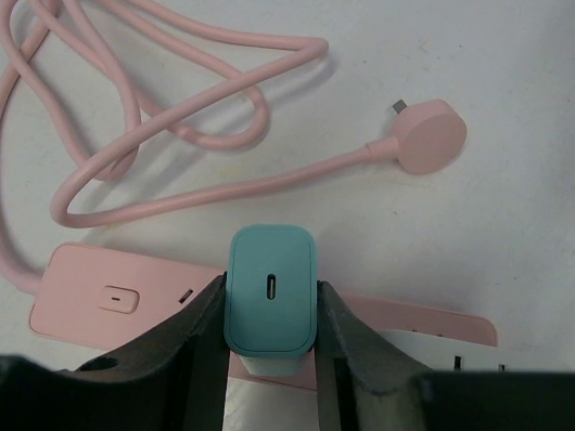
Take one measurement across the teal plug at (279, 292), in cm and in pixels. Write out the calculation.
Physical size ≈ 2.6 cm
Endpoints: (227, 292), (316, 292)
Apparent size = 316 - 227 = 89 px
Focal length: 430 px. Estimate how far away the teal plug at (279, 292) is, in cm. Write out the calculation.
Distance from the camera = focal length × physical size / apparent size = 430 × 2.6 / 89 = 12.6 cm
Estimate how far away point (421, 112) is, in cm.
20.8
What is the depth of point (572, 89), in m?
0.248
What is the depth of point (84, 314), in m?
0.185
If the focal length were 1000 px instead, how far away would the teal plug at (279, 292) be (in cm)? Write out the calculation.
Distance from the camera = focal length × physical size / apparent size = 1000 × 2.6 / 89 = 29.2 cm
